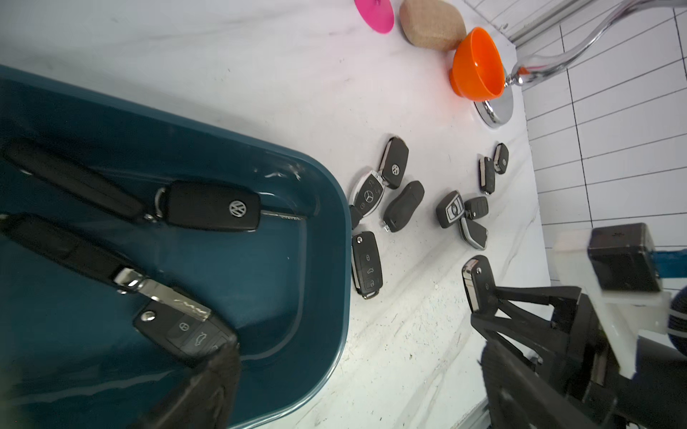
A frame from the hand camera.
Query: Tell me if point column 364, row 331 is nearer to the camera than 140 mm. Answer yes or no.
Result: No
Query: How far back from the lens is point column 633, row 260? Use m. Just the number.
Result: 0.136
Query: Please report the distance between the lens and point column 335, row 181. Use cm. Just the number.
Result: 18.8
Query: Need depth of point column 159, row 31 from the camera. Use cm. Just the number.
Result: 18.7
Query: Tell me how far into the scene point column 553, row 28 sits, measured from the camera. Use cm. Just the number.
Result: 63.1
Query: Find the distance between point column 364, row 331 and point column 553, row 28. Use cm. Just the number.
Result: 85.2
